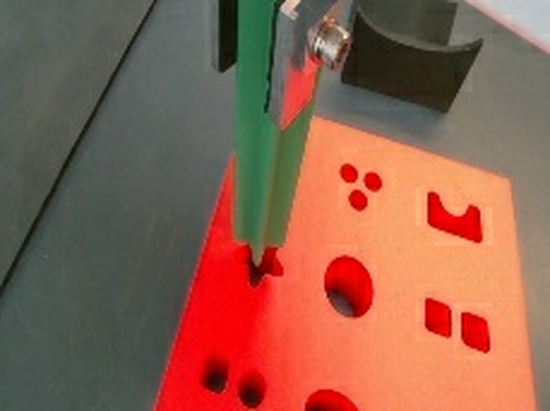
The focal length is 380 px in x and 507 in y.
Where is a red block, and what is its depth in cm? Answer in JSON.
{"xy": [378, 328], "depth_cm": 25.7}
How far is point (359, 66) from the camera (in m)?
0.412
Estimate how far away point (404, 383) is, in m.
0.241
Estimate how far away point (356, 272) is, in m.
0.286
